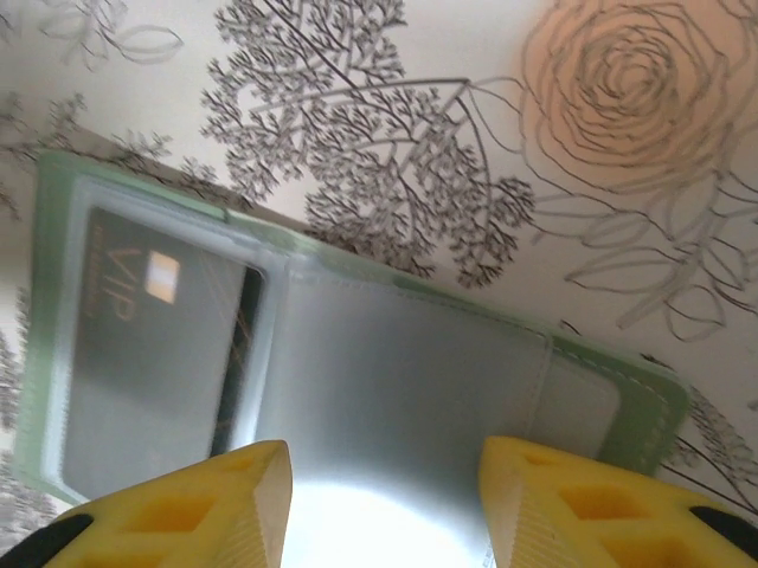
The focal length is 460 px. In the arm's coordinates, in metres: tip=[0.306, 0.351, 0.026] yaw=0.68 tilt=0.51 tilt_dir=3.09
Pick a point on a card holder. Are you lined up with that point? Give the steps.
Card holder: at (415, 379)
Where the gripper would land: (403, 441)
Error right in the image ≈ 0.003 m
Error up in the image ≈ 0.015 m
Image right, in the arm's axes = (cos(yaw), sin(yaw)) = (cos(0.68), sin(0.68)) = (0.778, 0.629)
Image up, in the arm's axes = (-sin(yaw), cos(yaw)) = (-0.629, 0.778)
Move = error right × image right + error up × image up = 0.003 × (0.778, 0.629) + 0.015 × (-0.629, 0.778) = (-0.007, 0.014) m
New position = tip + move = (0.306, 0.351) + (-0.007, 0.014) = (0.299, 0.365) m
Length of the move = √((-0.007)² + 0.014²) = 0.016 m
Lined up (within 0.02 m)? 0.016 < 0.02, so yes
